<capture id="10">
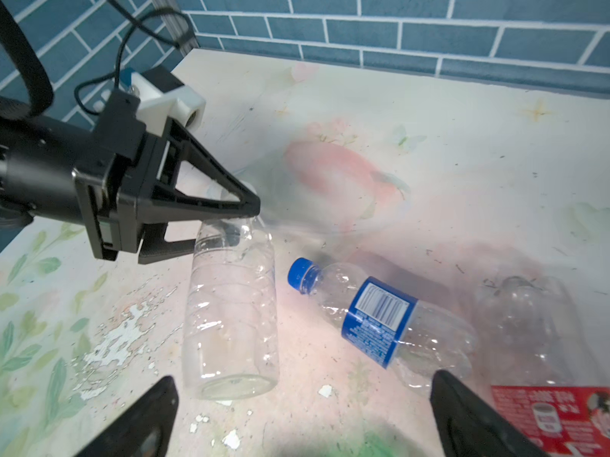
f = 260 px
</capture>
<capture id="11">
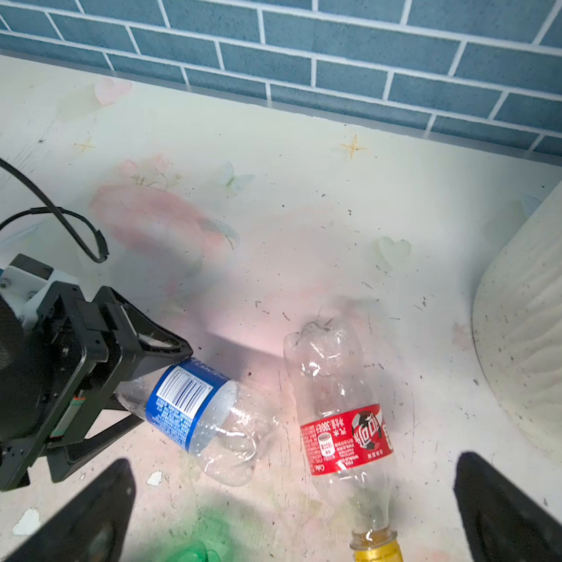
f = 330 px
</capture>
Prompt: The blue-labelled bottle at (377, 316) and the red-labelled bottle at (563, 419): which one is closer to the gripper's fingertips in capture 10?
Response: blue-labelled bottle

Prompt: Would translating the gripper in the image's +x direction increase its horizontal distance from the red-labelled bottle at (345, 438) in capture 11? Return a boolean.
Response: False

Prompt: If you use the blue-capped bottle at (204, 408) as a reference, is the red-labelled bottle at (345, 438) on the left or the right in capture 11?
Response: right

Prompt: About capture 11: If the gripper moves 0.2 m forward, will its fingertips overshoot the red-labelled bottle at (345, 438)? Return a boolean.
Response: True

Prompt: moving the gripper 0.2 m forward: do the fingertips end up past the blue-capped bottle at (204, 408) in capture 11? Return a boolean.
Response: True

